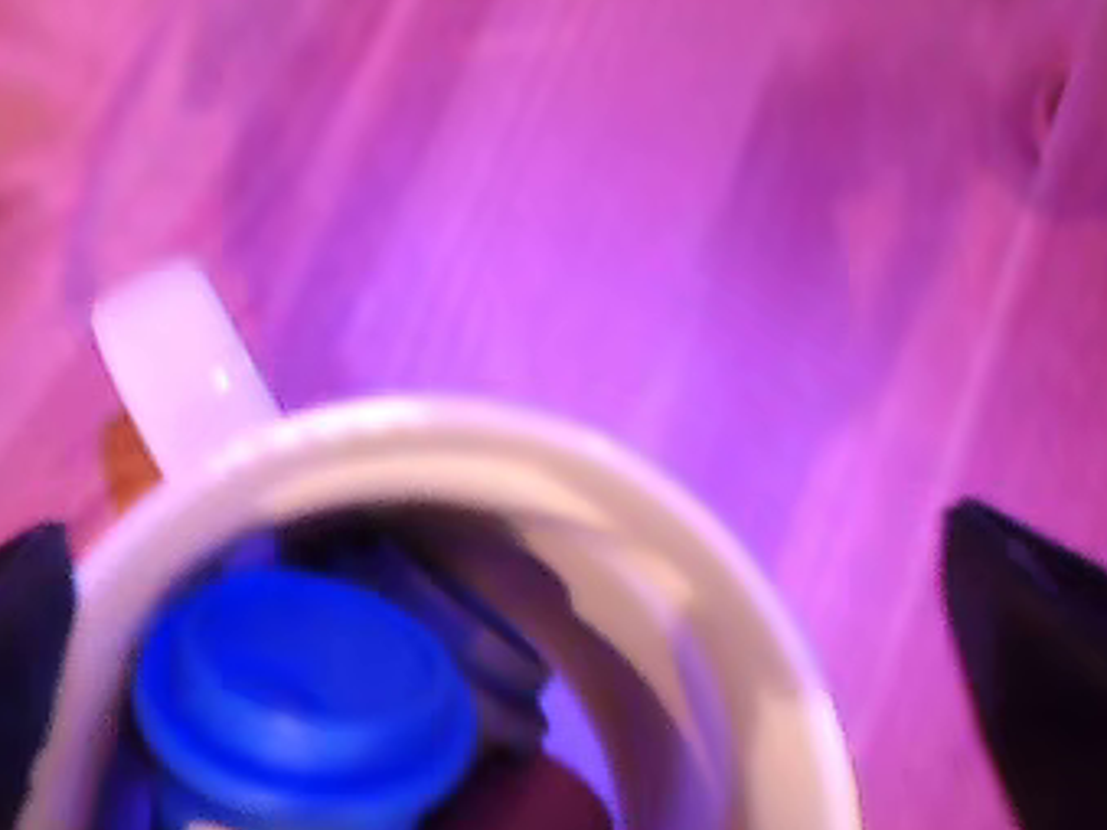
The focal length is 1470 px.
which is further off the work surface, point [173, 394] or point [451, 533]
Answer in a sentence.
Point [173, 394] is higher.
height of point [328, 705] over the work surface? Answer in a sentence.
Its height is 6.9 centimeters.
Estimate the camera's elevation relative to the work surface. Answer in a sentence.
The camera is at 22.5 centimeters.
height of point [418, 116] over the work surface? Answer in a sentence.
It's 0.0 centimeters up.
